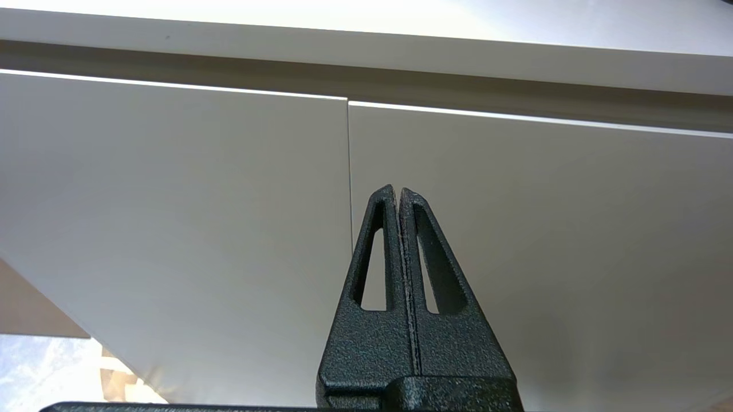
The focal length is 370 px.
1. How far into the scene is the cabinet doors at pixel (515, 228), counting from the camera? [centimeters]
33.0
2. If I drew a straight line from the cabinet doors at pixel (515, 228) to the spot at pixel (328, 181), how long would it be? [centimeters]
17.0
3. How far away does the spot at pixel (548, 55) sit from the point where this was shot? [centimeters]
23.3
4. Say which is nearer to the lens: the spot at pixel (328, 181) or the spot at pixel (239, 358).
spot at pixel (328, 181)
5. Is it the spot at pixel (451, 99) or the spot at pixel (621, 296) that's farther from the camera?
spot at pixel (621, 296)
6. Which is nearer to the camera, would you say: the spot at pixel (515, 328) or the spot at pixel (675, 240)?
spot at pixel (675, 240)
